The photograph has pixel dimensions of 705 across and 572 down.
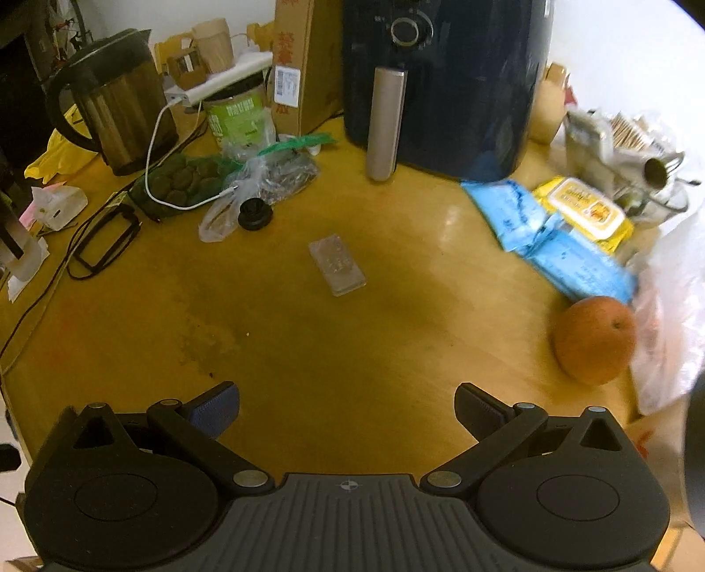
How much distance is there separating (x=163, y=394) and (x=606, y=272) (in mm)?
446

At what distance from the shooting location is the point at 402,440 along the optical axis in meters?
0.234

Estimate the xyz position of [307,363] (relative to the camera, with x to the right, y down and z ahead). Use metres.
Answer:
(-0.034, 0.048, 0.272)

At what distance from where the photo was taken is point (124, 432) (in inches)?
2.58

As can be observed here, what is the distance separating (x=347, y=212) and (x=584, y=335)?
0.277 m

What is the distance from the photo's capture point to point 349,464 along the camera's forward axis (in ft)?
0.741

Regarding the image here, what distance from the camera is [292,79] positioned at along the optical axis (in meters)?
0.364

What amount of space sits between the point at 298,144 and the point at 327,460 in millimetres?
372

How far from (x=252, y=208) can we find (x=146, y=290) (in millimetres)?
153

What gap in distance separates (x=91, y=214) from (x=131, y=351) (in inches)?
12.87

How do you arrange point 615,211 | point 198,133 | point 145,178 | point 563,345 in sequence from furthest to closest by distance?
1. point 198,133
2. point 145,178
3. point 615,211
4. point 563,345

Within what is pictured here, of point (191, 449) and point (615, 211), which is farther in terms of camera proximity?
point (615, 211)

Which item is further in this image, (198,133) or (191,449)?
(198,133)

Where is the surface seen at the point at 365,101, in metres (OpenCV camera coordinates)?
(0.021, -0.256, 0.358)

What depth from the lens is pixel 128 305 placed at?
31.4 cm

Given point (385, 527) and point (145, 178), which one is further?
point (145, 178)

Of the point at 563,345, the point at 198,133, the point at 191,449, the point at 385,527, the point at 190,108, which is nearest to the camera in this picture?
the point at 385,527

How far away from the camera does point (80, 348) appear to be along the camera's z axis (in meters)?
0.286

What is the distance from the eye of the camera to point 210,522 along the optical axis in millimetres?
40

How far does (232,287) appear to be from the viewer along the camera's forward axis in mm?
318

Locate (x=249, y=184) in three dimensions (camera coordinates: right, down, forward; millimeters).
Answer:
(-120, -148, 372)

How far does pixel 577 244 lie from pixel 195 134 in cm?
63.3

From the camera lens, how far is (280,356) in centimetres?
27.7
